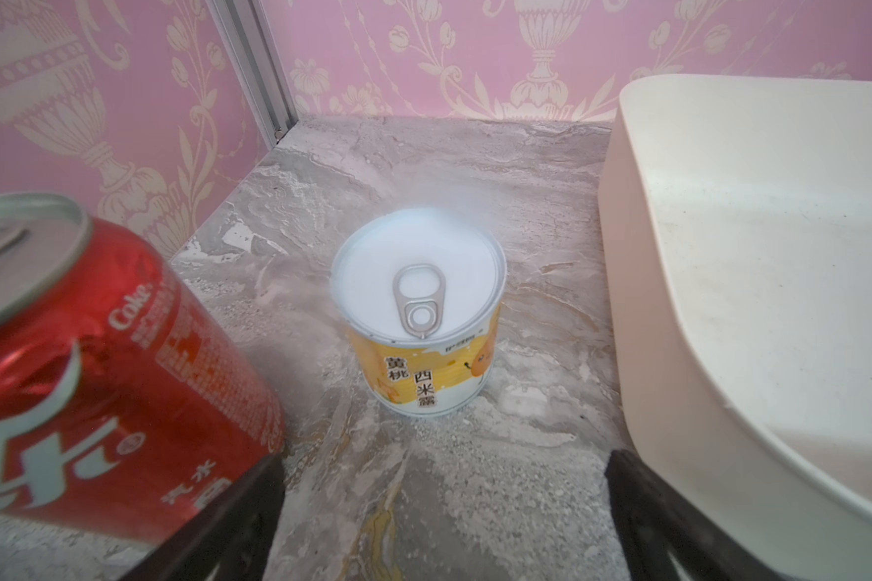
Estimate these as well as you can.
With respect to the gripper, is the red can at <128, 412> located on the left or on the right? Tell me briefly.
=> Relative to my fingers, the red can at <128, 412> is on my left.
